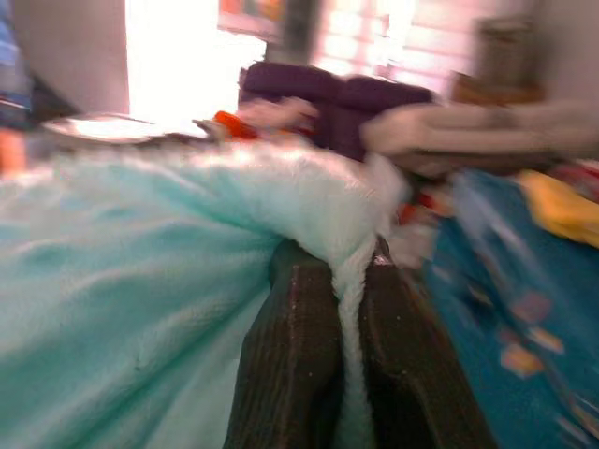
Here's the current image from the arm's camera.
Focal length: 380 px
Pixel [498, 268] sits 65.0 centimeters from the camera.
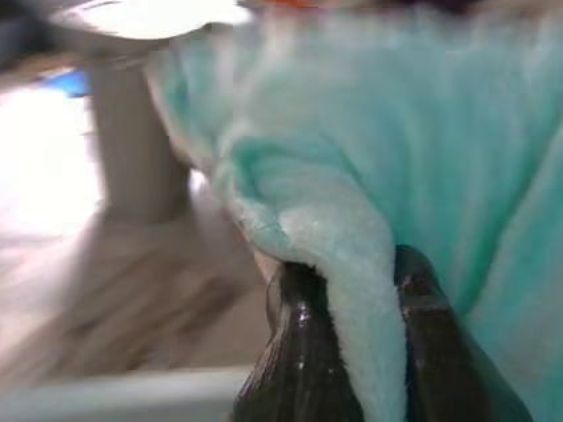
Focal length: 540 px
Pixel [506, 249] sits 10.4 centimeters from the camera.
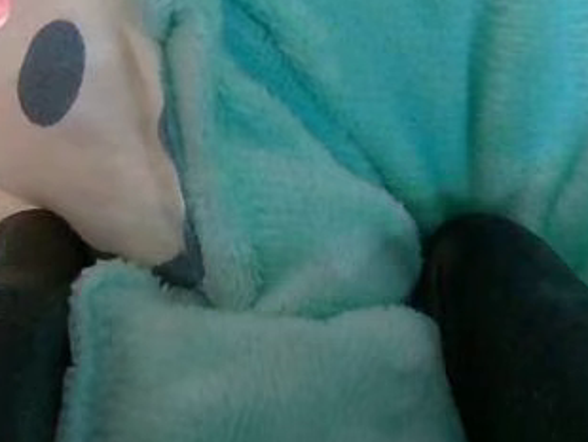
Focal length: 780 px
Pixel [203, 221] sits 7.8 centimeters from the camera.
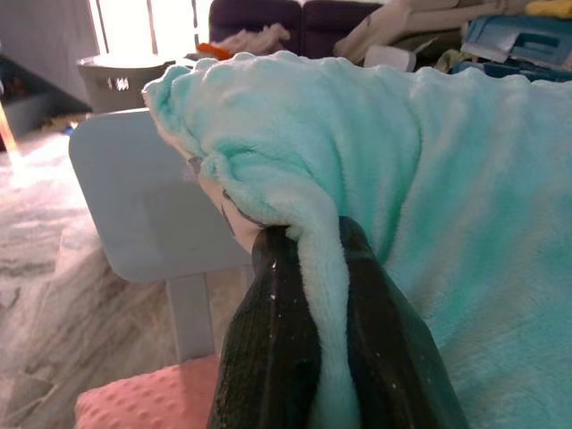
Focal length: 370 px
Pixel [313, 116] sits 10.6 centimeters from the camera.
